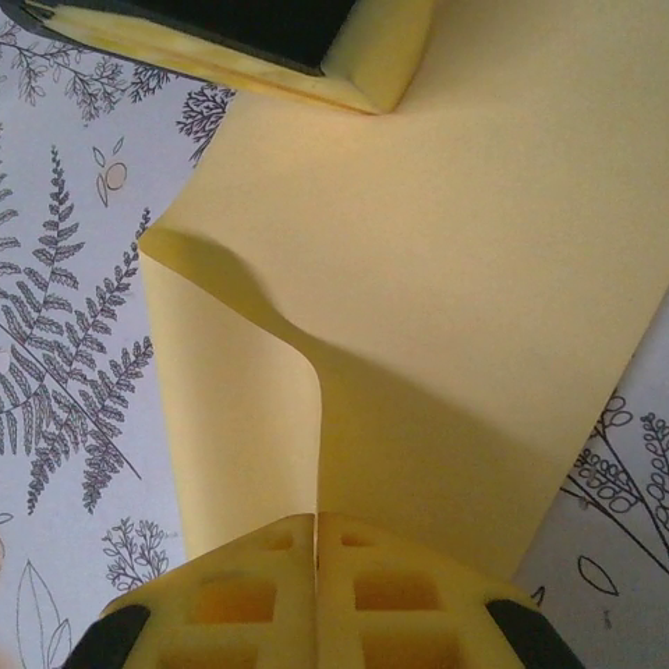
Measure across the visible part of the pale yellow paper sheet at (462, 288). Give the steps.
Real span: about 10.0 cm
Edge pixels: (148, 288), (665, 288)
Span in the image = 665 - 148 = 517 px
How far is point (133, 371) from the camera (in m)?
0.125
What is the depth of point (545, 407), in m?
0.087
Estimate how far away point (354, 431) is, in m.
0.099
